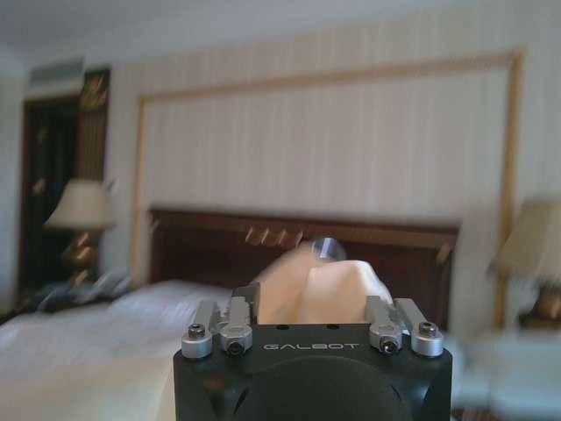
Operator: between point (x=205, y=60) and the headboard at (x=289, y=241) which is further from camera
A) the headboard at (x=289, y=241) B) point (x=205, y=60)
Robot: B
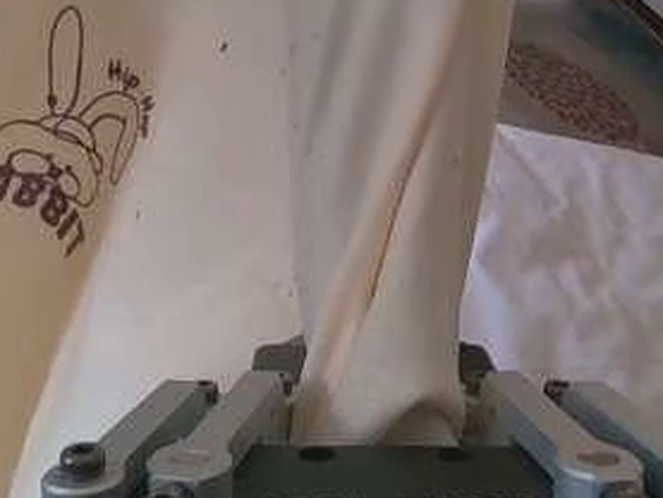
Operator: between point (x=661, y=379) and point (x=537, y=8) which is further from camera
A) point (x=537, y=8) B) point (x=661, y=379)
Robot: A
